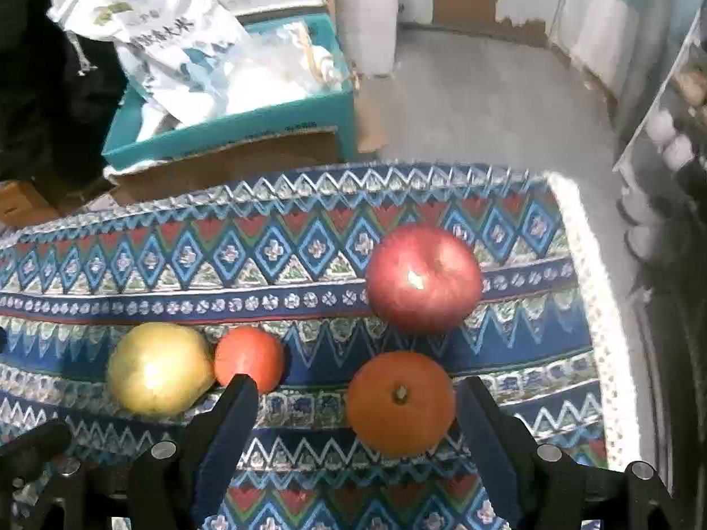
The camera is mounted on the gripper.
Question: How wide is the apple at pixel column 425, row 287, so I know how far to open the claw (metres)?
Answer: It's about 0.069m across.

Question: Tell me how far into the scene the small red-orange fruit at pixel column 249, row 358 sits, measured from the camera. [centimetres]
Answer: About 20.4cm.

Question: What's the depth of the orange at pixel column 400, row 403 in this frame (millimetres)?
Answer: Around 178mm.

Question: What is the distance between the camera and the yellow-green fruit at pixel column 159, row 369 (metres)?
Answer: Depth: 0.186m.

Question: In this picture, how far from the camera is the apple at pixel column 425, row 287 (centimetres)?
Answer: 19.3cm, roughly.

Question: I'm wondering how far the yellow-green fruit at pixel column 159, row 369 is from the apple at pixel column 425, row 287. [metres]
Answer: Estimated: 0.167m.

